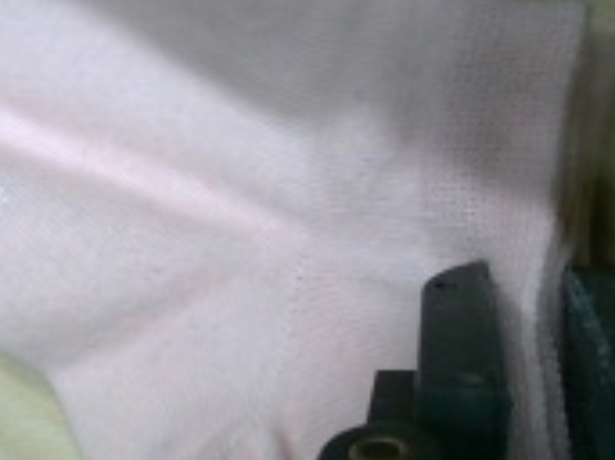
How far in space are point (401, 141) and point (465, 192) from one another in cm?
1.1

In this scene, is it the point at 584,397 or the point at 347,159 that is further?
the point at 347,159

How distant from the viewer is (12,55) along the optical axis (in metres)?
0.118

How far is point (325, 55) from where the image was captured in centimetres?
11.1

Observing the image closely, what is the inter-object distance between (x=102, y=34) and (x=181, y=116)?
1.6cm

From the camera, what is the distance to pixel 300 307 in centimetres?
10.5

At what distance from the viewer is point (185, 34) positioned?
11.5 cm

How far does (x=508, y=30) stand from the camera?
4.06 inches

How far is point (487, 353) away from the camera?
8.0 centimetres

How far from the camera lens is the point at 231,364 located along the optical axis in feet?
0.351

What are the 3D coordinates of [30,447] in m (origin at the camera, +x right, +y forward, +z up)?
(-0.043, 0.133, -0.035)

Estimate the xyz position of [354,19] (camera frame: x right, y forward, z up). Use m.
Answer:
(0.007, 0.112, 0.029)

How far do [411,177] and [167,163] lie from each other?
33mm

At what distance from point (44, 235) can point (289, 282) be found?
34 millimetres

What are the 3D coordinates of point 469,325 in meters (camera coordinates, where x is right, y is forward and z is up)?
(0.018, 0.085, -0.011)

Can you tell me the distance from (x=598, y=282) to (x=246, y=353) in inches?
1.86

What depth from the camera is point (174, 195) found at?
0.362 ft

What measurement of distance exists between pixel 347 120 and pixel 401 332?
2.9cm

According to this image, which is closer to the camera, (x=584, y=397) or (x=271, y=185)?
(x=584, y=397)

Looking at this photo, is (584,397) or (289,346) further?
(289,346)

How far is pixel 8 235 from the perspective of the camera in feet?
0.381
